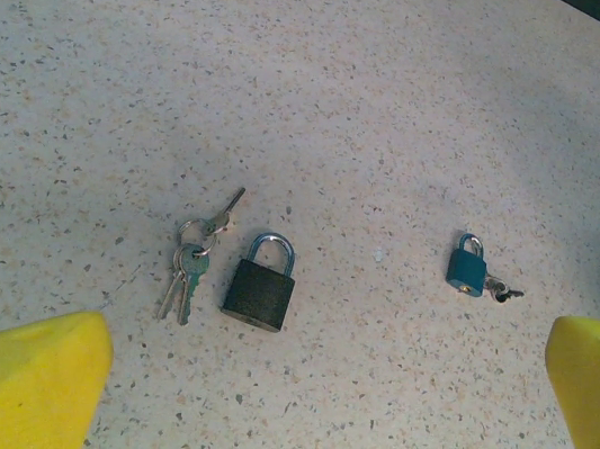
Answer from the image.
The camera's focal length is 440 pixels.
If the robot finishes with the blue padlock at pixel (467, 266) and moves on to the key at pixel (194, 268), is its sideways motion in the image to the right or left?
left

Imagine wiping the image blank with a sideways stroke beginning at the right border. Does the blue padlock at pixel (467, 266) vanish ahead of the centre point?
yes

